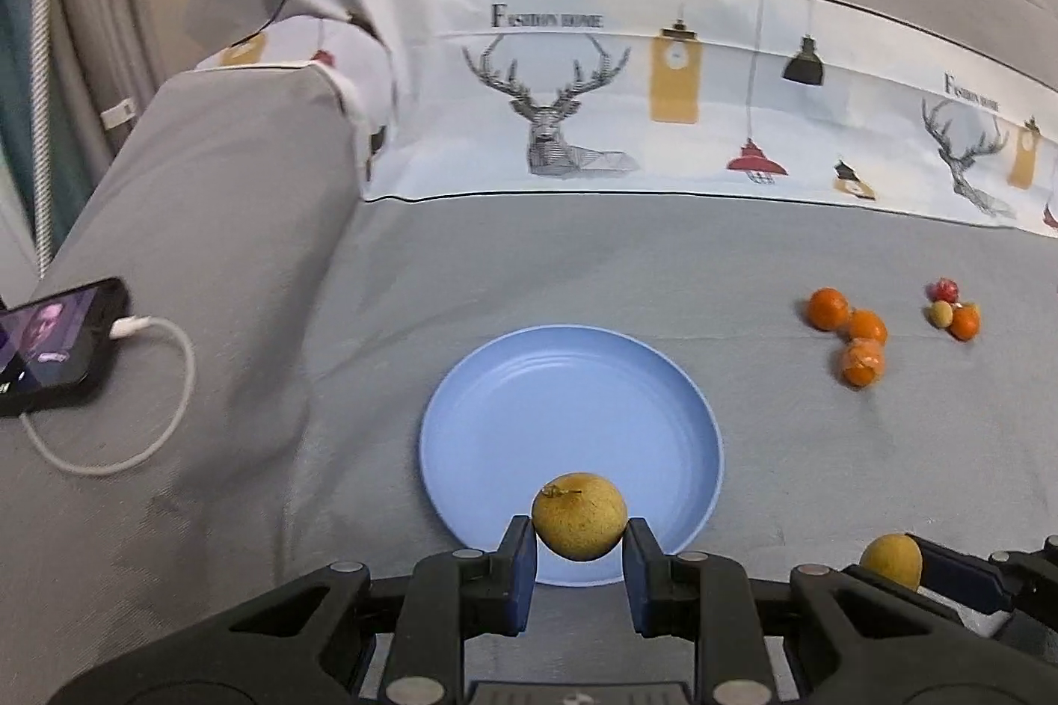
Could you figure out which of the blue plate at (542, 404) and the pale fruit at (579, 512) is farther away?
The blue plate.
